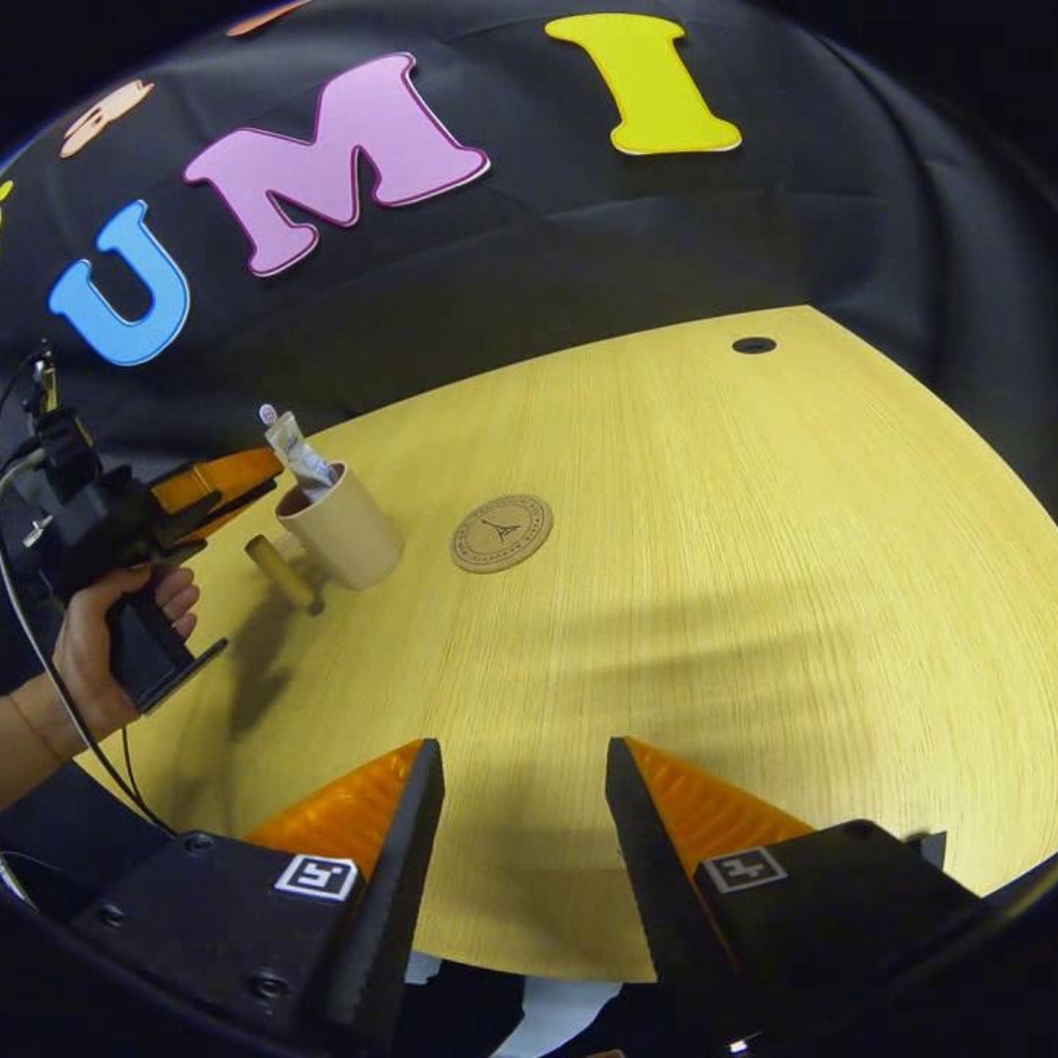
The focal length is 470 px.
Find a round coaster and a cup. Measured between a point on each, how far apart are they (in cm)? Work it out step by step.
Round coaster: pixel (501, 532), depth ≈ 38.5 cm
Cup: pixel (350, 532), depth ≈ 38.2 cm
Difference in the image plane ≈ 12.8 cm
Depth difference = 38.5 - 38.2 = 0.3 cm
Straight-line distance = √(difference in the image plane² + depth difference²) = √(12.8² + 0.3²) = 12.8 cm
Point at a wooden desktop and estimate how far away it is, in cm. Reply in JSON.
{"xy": [776, 588], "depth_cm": 24.1}
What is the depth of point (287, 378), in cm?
66.8
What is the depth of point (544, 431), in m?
0.485
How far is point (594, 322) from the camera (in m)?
0.586
